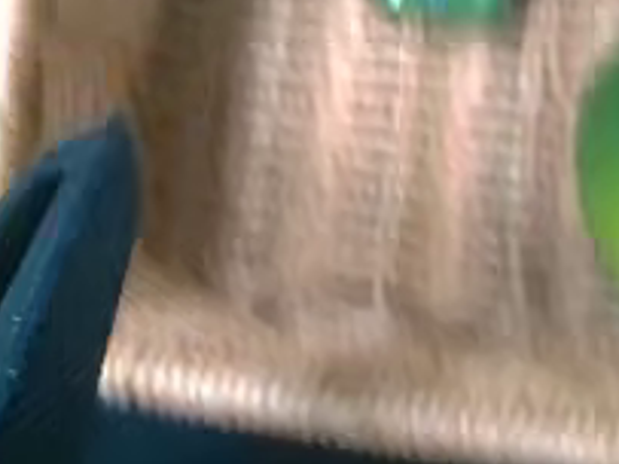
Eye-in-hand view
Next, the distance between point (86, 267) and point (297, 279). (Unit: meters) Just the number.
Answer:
0.128
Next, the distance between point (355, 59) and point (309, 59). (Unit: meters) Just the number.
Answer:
0.011
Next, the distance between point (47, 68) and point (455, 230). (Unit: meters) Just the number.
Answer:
0.097
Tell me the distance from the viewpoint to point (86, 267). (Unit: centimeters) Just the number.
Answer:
10.6
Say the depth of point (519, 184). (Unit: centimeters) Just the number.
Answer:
22.5
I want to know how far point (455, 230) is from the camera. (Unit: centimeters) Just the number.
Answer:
22.8
